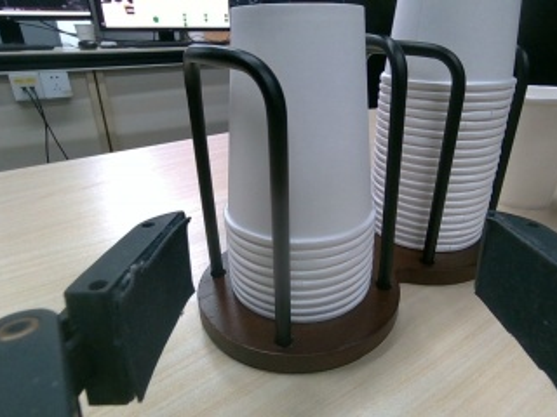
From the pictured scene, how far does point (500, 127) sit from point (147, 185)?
1.013 feet

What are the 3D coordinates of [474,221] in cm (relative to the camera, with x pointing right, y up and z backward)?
(11.7, -0.8, -22.0)

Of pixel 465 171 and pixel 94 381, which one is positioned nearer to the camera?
pixel 94 381

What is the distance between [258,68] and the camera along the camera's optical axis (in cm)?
11.7

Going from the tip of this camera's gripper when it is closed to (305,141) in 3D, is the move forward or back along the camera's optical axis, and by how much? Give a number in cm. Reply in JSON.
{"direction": "forward", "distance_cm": 3.3}

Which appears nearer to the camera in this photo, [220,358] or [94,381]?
[94,381]

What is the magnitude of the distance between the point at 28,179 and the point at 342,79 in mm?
385

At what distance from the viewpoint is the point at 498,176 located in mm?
229

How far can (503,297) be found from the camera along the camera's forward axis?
82 mm

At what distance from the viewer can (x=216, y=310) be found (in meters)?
0.186

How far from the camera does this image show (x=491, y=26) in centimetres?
17.8

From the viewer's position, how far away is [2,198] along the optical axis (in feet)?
1.164

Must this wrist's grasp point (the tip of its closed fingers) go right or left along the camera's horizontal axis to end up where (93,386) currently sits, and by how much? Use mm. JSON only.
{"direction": "left", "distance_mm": 47}

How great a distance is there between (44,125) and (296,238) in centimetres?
154.4

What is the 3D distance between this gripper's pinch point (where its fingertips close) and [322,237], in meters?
0.048

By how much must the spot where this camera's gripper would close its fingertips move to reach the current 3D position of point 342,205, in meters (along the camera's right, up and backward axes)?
(0.011, 0.008, -0.047)

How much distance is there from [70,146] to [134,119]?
27.0 centimetres

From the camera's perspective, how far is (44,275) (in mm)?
239

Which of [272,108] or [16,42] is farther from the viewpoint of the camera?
[16,42]

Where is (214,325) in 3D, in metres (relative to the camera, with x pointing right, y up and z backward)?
(-0.029, -0.055, -0.176)

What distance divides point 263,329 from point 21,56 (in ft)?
4.527

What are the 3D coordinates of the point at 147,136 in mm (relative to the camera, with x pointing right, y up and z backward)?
(-564, 312, -1646)

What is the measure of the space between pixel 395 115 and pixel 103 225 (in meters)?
0.241

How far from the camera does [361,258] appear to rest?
174mm

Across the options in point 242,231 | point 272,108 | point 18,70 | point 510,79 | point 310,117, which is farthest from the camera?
point 18,70

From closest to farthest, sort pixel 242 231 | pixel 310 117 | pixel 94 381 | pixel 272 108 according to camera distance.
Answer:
pixel 94 381 < pixel 272 108 < pixel 310 117 < pixel 242 231

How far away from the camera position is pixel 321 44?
0.443 ft
